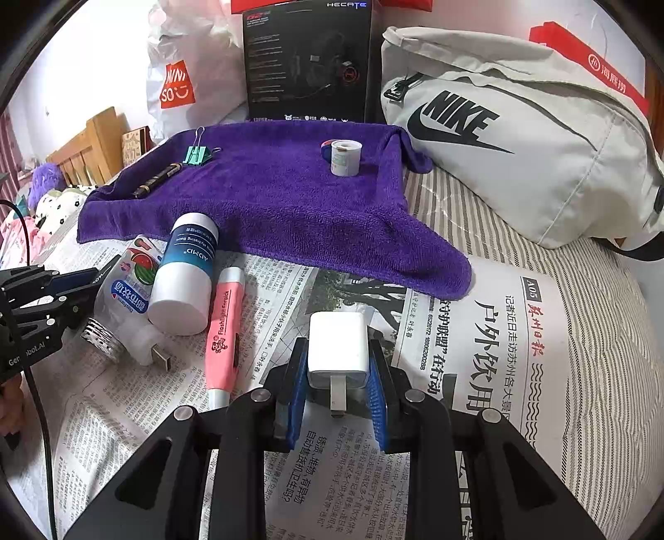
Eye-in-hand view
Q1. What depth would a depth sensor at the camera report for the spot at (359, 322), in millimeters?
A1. 111 millimetres

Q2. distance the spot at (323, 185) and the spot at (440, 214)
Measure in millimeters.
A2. 110 millimetres

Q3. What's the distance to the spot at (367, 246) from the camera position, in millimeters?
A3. 145 millimetres

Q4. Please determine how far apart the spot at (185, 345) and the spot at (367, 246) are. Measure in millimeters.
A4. 121 millimetres

